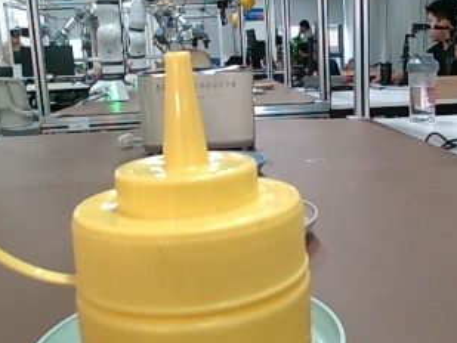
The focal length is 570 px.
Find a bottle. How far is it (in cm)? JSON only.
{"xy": [191, 259], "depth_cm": 13.1}
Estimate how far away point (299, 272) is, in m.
0.151
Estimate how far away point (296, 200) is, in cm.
15.2
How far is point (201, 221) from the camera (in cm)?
13.3
